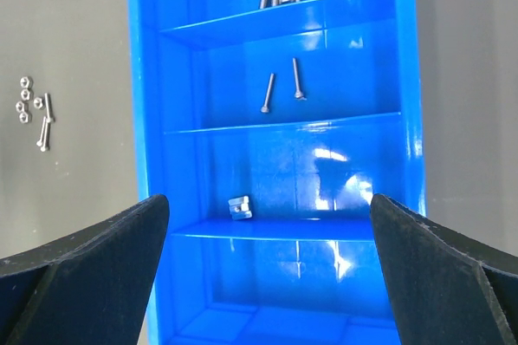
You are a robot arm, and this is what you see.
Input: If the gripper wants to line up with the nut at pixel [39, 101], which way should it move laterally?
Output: left
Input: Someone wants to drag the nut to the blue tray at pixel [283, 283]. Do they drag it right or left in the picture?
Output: right
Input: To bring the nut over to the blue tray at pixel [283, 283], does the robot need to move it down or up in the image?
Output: down
